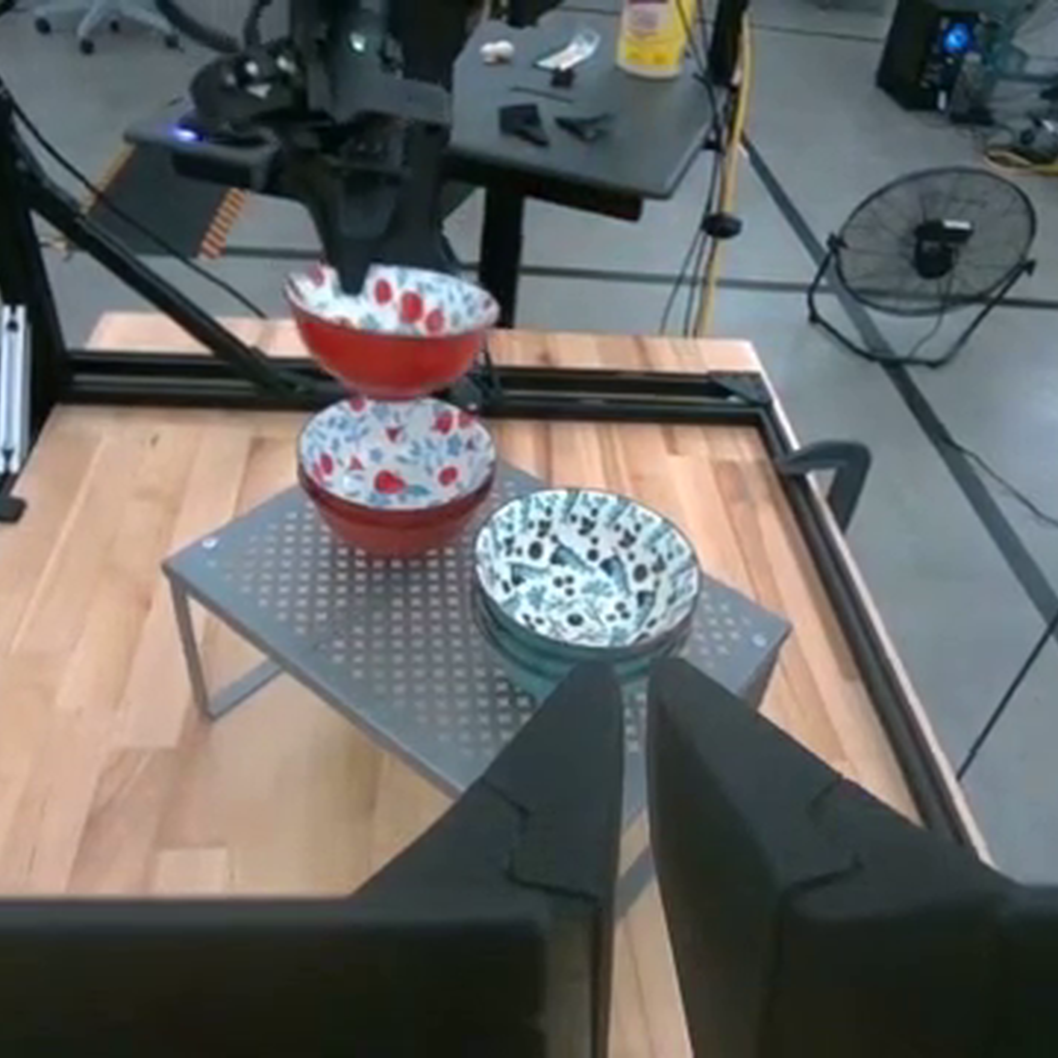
Prompt: Find the true width of the red-patterned bowl at (x=395, y=336). Give it in cm. Return JSON.
Response: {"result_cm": 10.2}

Prompt: Estimate how far from the lens the red-patterned bowl at (x=395, y=336) is. Give it in cm. Return JSON.
Response: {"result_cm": 51.6}

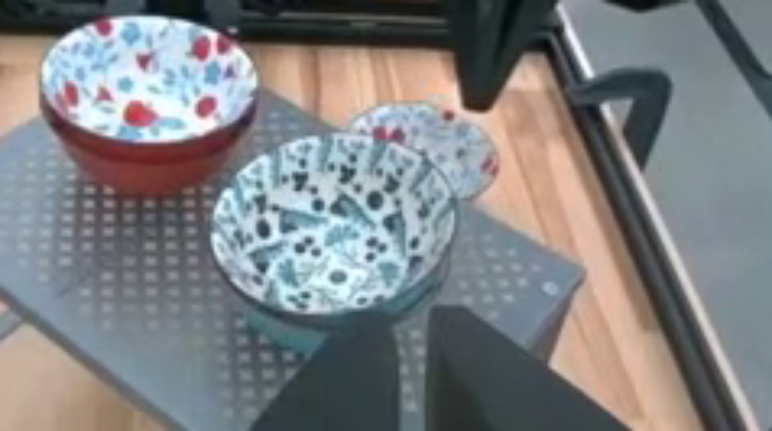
Prompt: Find the true width of the top red bowl at (x=147, y=82). Give it in cm. Return JSON.
Response: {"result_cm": 11.8}

Prompt: Estimate how far from the lens the top red bowl at (x=147, y=82) is. Give it in cm. Return JSON.
Response: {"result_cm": 59.4}

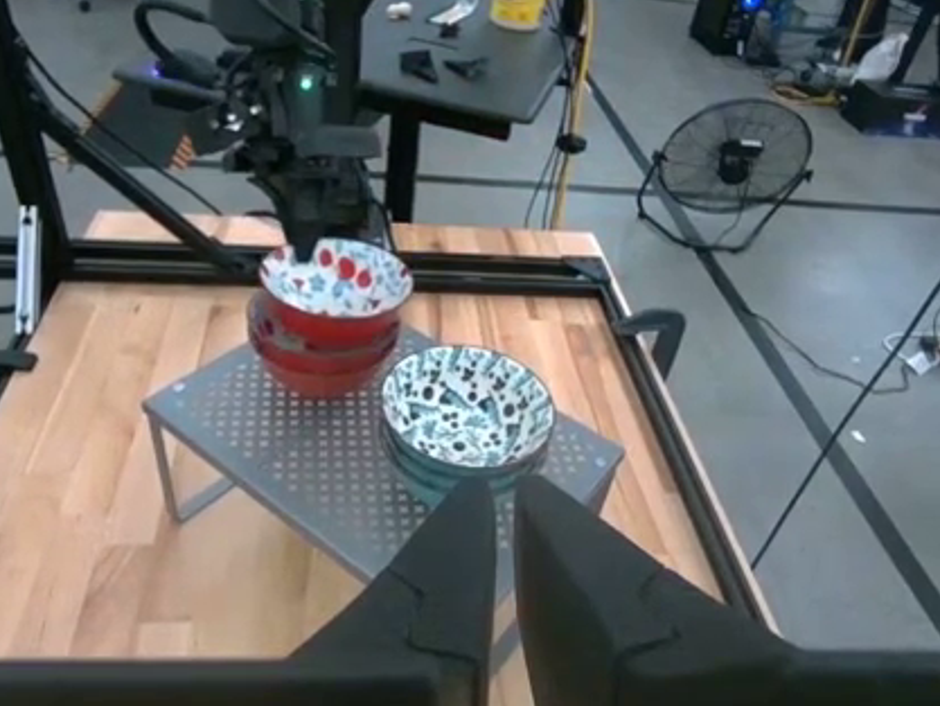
Prompt: Estimate how far from the lens the red-patterned bowl at (x=341, y=294) is. Give it in cm. Return JSON.
Response: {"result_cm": 57.8}

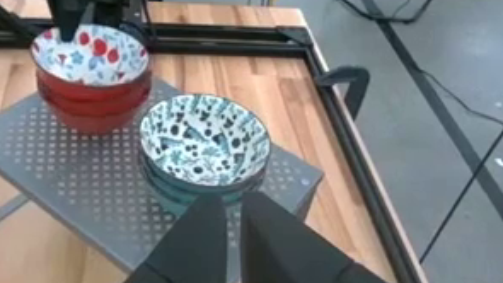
Prompt: Estimate how far from the lens the red bowl at (x=82, y=108) is. Give it in cm. Return JSON.
Response: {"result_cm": 54.6}

